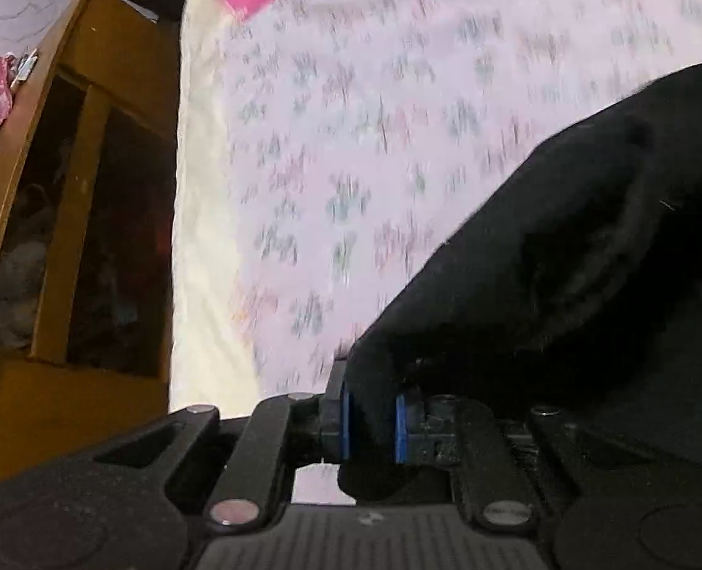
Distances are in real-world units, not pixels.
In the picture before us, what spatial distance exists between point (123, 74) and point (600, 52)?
1.048 meters

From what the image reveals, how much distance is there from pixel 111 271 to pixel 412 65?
966 millimetres

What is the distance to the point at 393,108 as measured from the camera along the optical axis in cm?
38.5

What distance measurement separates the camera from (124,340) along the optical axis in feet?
3.466

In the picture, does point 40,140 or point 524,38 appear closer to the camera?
point 524,38

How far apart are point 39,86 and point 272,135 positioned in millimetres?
696

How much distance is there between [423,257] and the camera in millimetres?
336

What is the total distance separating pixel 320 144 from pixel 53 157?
713mm

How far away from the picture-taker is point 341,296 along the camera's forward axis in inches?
14.29

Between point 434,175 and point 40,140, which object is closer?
point 434,175

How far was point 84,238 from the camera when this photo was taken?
0.775m

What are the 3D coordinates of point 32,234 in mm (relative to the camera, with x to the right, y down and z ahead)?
(-607, -87, 717)

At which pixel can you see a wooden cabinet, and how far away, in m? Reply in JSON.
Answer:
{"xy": [74, 209], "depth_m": 0.766}

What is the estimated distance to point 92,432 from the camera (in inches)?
27.79

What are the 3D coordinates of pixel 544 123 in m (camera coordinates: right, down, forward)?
(0.145, -0.121, 0.307)

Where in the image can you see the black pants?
(646,234)

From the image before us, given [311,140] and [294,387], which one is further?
[311,140]

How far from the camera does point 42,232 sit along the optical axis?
735mm

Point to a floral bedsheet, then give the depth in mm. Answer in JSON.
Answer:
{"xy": [429, 53], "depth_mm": 377}

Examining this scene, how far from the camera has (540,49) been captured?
321mm
